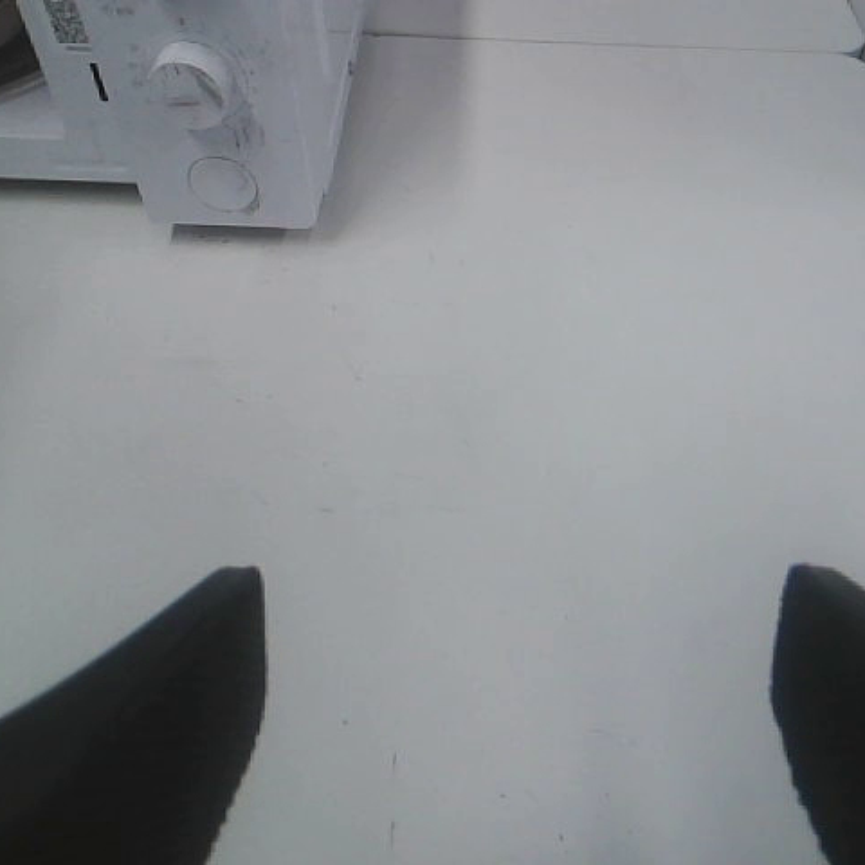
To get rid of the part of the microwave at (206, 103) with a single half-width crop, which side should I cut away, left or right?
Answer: left
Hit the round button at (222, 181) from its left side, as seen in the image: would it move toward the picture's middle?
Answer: yes
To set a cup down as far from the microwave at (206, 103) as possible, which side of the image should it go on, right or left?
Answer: right
